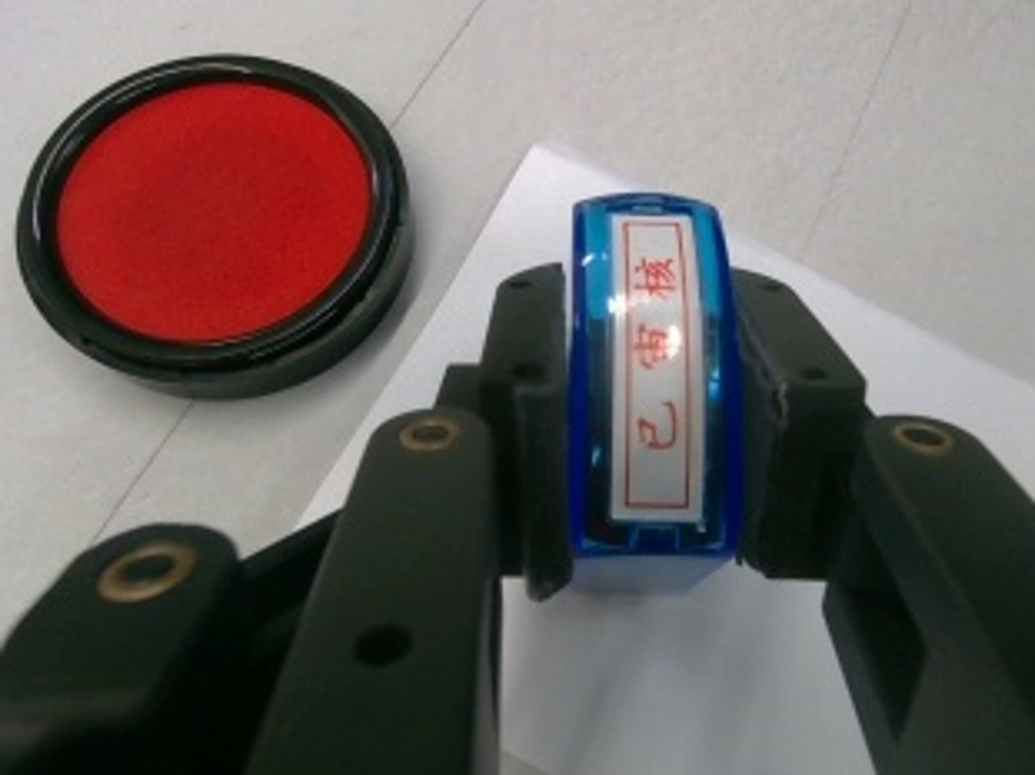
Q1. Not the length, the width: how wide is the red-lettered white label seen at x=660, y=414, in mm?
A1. approx. 11 millimetres

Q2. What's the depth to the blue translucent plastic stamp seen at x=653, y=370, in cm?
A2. approx. 9.1 centimetres

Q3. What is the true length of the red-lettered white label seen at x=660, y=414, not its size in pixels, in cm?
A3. approx. 4.0 centimetres

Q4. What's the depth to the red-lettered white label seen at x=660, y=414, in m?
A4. approx. 0.091 metres

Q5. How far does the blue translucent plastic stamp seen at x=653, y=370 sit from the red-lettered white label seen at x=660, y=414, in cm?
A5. approx. 0.6 centimetres

